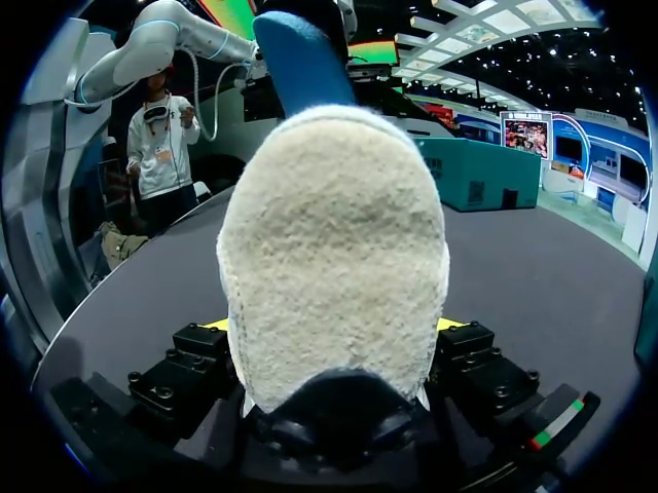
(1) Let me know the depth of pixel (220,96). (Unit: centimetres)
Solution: Approximately 196 centimetres.
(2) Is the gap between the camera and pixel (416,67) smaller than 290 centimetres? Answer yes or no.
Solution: No.
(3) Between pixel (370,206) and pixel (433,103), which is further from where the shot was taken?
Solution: Pixel (433,103).
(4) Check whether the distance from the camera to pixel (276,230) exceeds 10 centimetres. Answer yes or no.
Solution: No.
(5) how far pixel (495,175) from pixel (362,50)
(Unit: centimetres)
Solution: Approximately 626 centimetres.
